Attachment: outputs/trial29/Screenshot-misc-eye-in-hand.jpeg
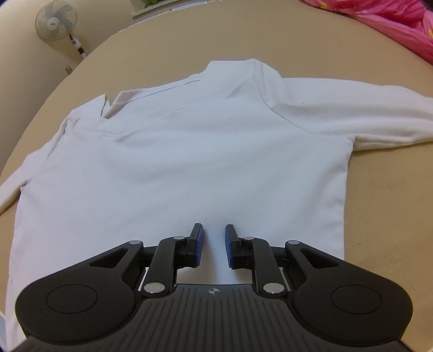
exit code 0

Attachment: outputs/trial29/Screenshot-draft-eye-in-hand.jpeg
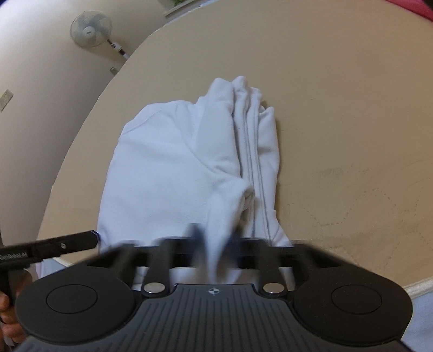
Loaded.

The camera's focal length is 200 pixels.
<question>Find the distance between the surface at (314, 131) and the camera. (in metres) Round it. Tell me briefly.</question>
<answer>0.22 m, roughly.</answer>
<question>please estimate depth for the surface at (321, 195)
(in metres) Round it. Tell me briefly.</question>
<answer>The camera is 0.18 m from the surface at (321, 195).</answer>
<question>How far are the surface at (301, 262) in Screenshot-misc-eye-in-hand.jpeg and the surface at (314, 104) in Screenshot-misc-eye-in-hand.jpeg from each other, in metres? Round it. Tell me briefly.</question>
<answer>The distance is about 0.21 m.</answer>
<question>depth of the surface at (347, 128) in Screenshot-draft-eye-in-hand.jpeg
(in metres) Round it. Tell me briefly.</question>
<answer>Roughly 0.20 m.</answer>
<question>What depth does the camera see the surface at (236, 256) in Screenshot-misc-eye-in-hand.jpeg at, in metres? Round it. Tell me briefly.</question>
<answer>Its depth is about 0.09 m.</answer>
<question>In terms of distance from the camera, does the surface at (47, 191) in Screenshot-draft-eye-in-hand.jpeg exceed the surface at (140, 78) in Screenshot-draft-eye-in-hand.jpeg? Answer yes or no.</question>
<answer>yes</answer>
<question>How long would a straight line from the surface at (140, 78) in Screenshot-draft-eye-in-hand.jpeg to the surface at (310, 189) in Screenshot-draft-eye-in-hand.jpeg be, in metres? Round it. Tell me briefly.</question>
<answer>0.69 m or so.</answer>
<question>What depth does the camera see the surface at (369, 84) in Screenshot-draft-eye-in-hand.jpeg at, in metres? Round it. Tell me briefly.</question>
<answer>It's 0.20 m away.</answer>
